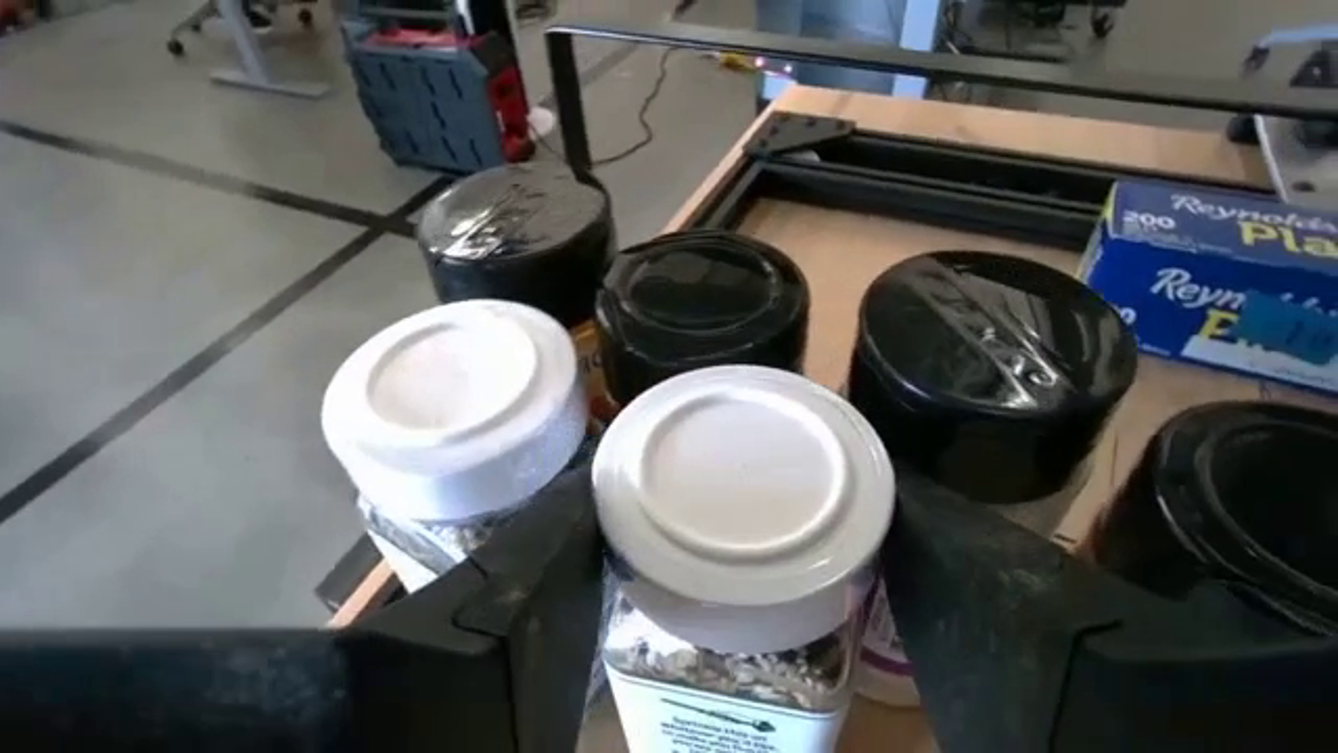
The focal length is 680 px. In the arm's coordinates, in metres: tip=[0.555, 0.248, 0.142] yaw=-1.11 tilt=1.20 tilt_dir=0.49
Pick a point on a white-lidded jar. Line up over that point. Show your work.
White-lidded jar: pixel (743, 526)
Going straight down, the gripper lands at: (736, 500)
Offset right in the picture ≈ 0.000 m
Offset up in the picture ≈ -0.015 m
Picture right, in the arm's axes = (cos(yaw), sin(yaw)) = (cos(-1.11), sin(-1.11)) = (0.445, -0.896)
Picture up, in the arm's axes = (-sin(yaw), cos(yaw)) = (0.896, 0.445)
Move = offset right × picture right + offset up × picture up = 0.000 × (0.445, -0.896) + (-0.015) × (0.896, 0.445) = (-0.013, -0.007) m
Target = tip + move = (0.555, 0.248) + (-0.013, -0.007) = (0.542, 0.241) m
Distance to move = √((-0.013)² + (-0.007)²) = 0.015 m
Lined up before the move (within 0.02 m)? 0.015 < 0.02, so yes
